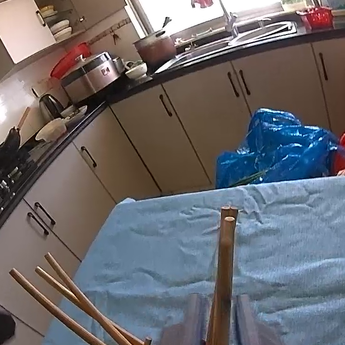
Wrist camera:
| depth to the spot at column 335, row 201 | 0.37 m. |
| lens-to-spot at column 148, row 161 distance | 1.77 m. |
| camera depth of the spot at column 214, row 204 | 0.49 m. |
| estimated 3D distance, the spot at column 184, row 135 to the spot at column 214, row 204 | 1.11 m. |
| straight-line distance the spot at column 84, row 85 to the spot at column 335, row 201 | 1.46 m. |
